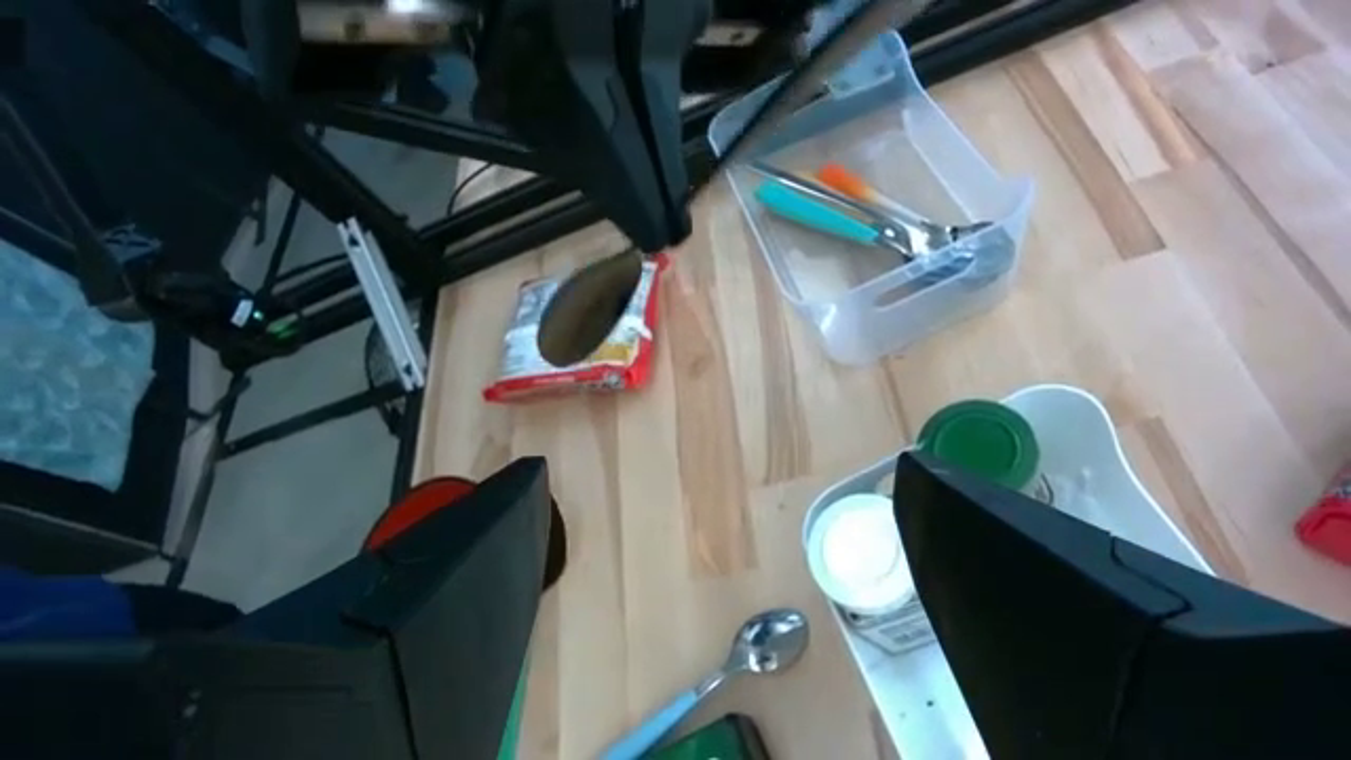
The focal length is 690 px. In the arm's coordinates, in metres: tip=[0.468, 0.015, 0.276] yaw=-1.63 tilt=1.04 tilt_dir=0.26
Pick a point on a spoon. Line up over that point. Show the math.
Spoon: pixel (771, 636)
Where the gripper would land: (976, 721)
Gap right in the image ≈ -0.092 m
Gap up in the image ≈ 0.045 m
Image right, in the arm's axes = (cos(yaw), sin(yaw)) = (cos(-1.63), sin(-1.63)) = (-0.059, -0.998)
Image up, in the arm's axes = (-sin(yaw), cos(yaw)) = (0.998, -0.059)
Move = gap right × image right + gap up × image up = -0.092 × (-0.059, -0.998) + 0.045 × (0.998, -0.059) = (0.050, 0.089) m
New position = tip + move = (0.468, 0.015) + (0.050, 0.089) = (0.518, 0.104) m
Length of the move = √(0.050² + 0.089²) = 0.102 m
Lined up before the move (within 0.02 m)? 0.102 ≥ 0.02, so no
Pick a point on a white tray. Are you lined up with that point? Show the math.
White tray: pixel (912, 685)
Where the gripper would land: (976, 721)
Gap right in the image ≈ -0.025 m
Gap up in the image ≈ 0.017 m
Image right, in the arm's axes = (cos(yaw), sin(yaw)) = (cos(-1.63), sin(-1.63)) = (-0.059, -0.998)
Image up, in the arm's axes = (-sin(yaw), cos(yaw)) = (0.998, -0.059)
Move = gap right × image right + gap up × image up = -0.025 × (-0.059, -0.998) + 0.017 × (0.998, -0.059) = (0.018, 0.024) m
New position = tip + move = (0.468, 0.015) + (0.018, 0.024) = (0.486, 0.039) m
Length of the move = √(0.018² + 0.024²) = 0.030 m
Lined up (within 0.02 m)? 0.030 ≥ 0.02, so no
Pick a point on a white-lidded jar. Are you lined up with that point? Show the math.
White-lidded jar: pixel (855, 552)
Where the gripper would land: (976, 721)
Gap right in the image ≈ -0.019 m
Gap up in the image ≈ 0.047 m
Image right, in the arm's axes = (cos(yaw), sin(yaw)) = (cos(-1.63), sin(-1.63)) = (-0.059, -0.998)
Image up, in the arm's axes = (-sin(yaw), cos(yaw)) = (0.998, -0.059)
Move = gap right × image right + gap up × image up = -0.019 × (-0.059, -0.998) + 0.047 × (0.998, -0.059) = (0.048, 0.016) m
New position = tip + move = (0.468, 0.015) + (0.048, 0.016) = (0.516, 0.031) m
Length of the move = √(0.048² + 0.016²) = 0.051 m
Lined up (within 0.02 m)? 0.051 ≥ 0.02, so no
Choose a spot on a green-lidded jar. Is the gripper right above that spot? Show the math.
Green-lidded jar: pixel (978, 435)
Where the gripper would land: (976, 721)
Gap right in the image ≈ 0.034 m
Gap up in the image ≈ 0.084 m
Image right, in the arm's axes = (cos(yaw), sin(yaw)) = (cos(-1.63), sin(-1.63)) = (-0.059, -0.998)
Image up, in the arm's axes = (-sin(yaw), cos(yaw)) = (0.998, -0.059)
Move = gap right × image right + gap up × image up = 0.034 × (-0.059, -0.998) + 0.084 × (0.998, -0.059) = (0.082, -0.039) m
New position = tip + move = (0.468, 0.015) + (0.082, -0.039) = (0.550, -0.024) m
Length of the move = √(0.082² + (-0.039)²) = 0.091 m
Lined up (within 0.02 m)? 0.091 ≥ 0.02, so no
